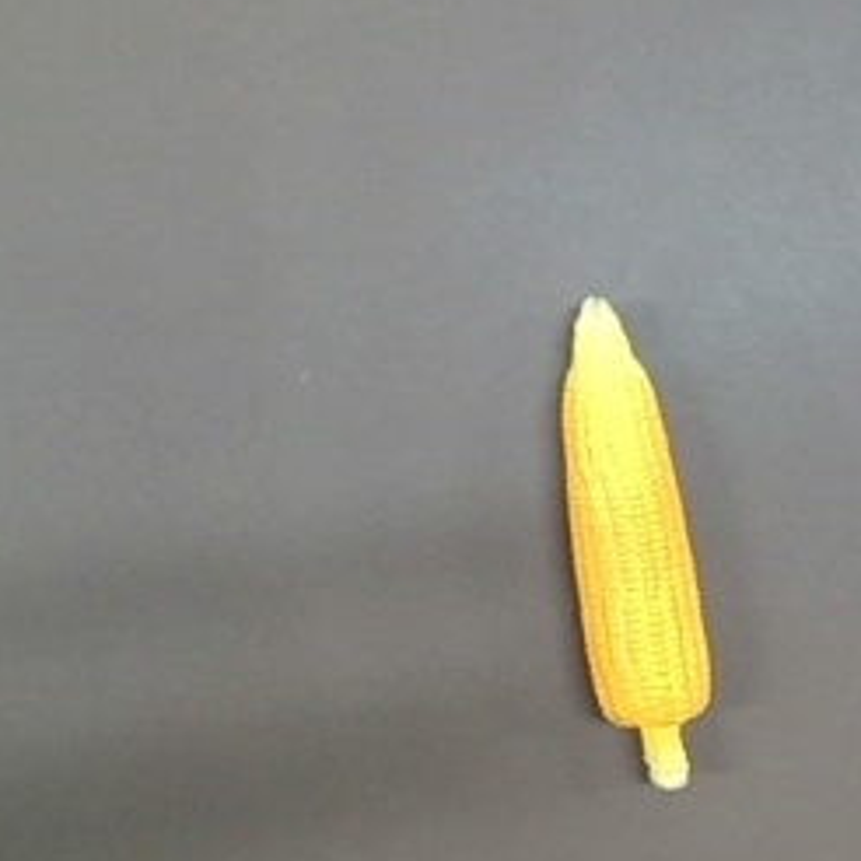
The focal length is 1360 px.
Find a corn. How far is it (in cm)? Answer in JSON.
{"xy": [628, 544], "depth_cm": 54.8}
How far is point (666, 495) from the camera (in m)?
0.56
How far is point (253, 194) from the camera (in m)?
0.58
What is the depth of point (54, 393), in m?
0.58
